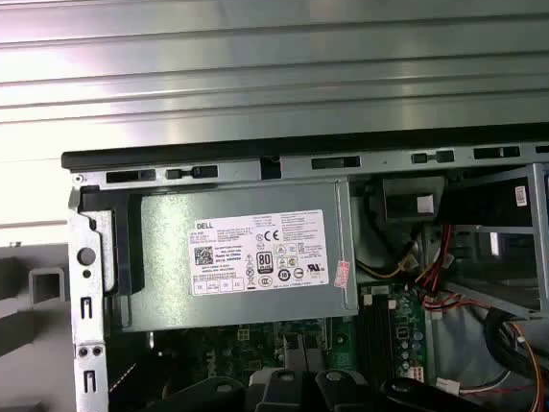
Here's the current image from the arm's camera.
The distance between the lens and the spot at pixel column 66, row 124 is 0.377 m.
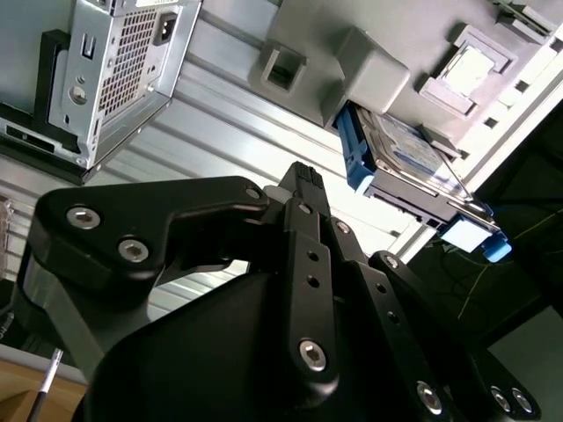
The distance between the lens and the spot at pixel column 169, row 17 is 0.269 m.
